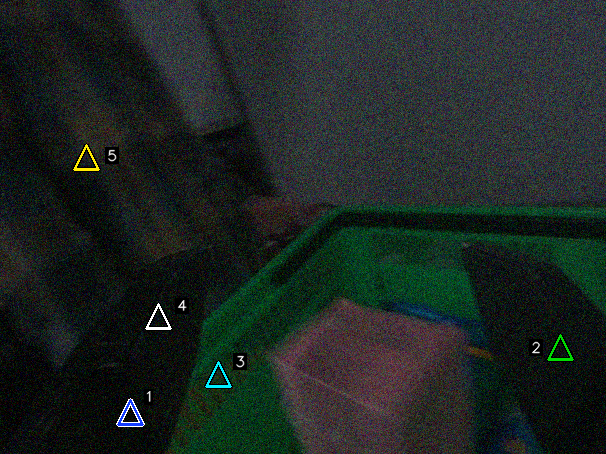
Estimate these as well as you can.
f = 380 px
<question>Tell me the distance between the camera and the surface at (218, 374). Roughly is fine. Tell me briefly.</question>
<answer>Its depth is about 29 centimeters.</answer>
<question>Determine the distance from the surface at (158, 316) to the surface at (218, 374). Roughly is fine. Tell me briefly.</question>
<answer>About 24 centimeters apart.</answer>
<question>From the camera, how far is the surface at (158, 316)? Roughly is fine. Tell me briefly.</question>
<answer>The camera is 7 centimeters from the surface at (158, 316).</answer>
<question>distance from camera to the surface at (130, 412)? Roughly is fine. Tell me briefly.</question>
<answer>6 centimeters from the camera.</answer>
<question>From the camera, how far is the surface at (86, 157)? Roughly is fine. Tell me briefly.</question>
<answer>The surface at (86, 157) sits about 38 centimeters away.</answer>
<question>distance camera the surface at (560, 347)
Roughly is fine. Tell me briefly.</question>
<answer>Somewhere near 6 centimeters.</answer>
